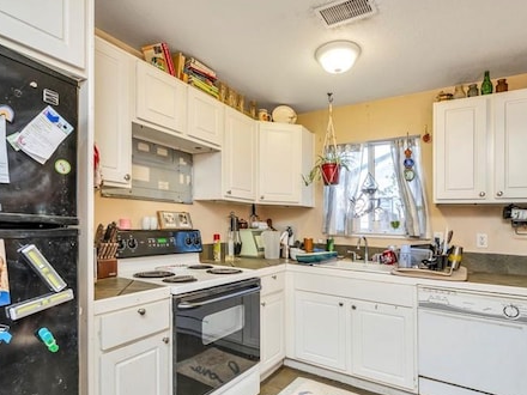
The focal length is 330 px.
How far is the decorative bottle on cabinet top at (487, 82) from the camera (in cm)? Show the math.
Edge pixels: (485, 71), (488, 94)
Physical size ≈ 17.1 cm
Apparent size = √((488 - 485)² + (94 - 71)²) = 23 px
Depth = focal length × physical size / apparent size = 330 × 17.1 / 23 = 245.3 cm
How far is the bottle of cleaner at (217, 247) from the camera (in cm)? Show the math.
Edge pixels: (217, 233), (217, 262)
Physical size ≈ 27.0 cm
Apparent size = 262 - 233 = 29 px
Depth = focal length × physical size / apparent size = 330 × 27.0 / 29 = 307.2 cm
